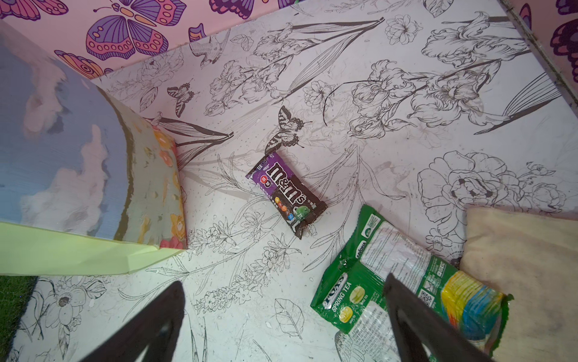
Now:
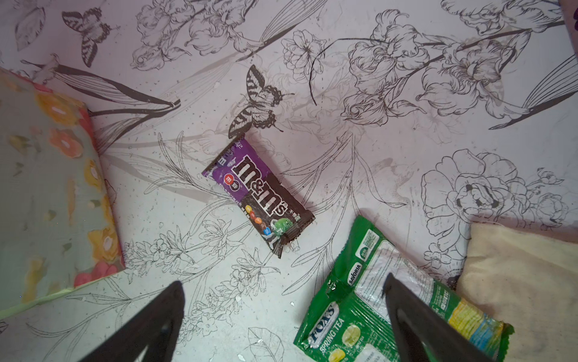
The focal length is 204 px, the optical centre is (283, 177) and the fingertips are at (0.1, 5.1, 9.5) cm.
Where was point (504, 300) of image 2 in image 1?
[508, 277]
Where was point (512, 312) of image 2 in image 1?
[518, 290]
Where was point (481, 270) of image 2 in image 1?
[479, 249]
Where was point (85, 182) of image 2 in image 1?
[172, 182]
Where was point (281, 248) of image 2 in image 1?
[302, 231]
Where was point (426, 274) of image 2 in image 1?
[424, 249]
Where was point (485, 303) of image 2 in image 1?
[488, 279]
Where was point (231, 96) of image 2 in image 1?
[267, 127]
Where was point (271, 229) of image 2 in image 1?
[294, 214]
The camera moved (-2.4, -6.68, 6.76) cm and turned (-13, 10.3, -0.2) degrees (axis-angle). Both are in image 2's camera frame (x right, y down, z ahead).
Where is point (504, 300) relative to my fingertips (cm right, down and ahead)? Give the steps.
Match in image 1: (508, 277)
Lens distortion: small
Corrected for the turn = (508, 277) rotated by (13, -10.3, 0.2) degrees = (428, 215)
Disparity in y = 215 - 300 = -85 px
Pixels from centre = 215 - 177 = 38 px
Depth = (focal length * move down - pixels from centre * move ahead) / disparity = (204 * (-6.68) - 38 * 6.76) / (-85) = (-1362.72 - 256.88) / (-85) = -1619.6 / (-85) = 19.1 cm
Right of the camera ~ 20.8 cm
Down from the camera ~ 10.8 cm
From the fingertips = (right, down, depth) - fingertips = (20.8, 10.8, 19.1) - (0.1, 5.1, 9.5) = (20.7, 5.7, 9.6) cm
Between the fingers? no
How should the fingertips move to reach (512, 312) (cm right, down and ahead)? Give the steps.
Match in image 1: (518, 290)
Lens distortion: small
Corrected for the turn = (518, 290) rotated by (13, -10.3, 0.2) degrees = (433, 224)
Disparity in y = 224 - 312 = -88 px
Pixels from centre = 224 - 177 = 47 px
Depth = (focal length * move down - pixels from centre * move ahead) / disparity = (204 * (-6.68) - 47 * 6.76) / (-88) = (-1362.72 - 317.72) / (-88) = -1680.44 / (-88) = 19.1 cm
Right of the camera ~ 21.5 cm
Down from the camera ~ 11.8 cm
From the fingertips = (right, down, depth) - fingertips = (21.5, 11.8, 19.1) - (0.1, 5.1, 9.5) = (21.4, 6.7, 9.6) cm
Between the fingers? no
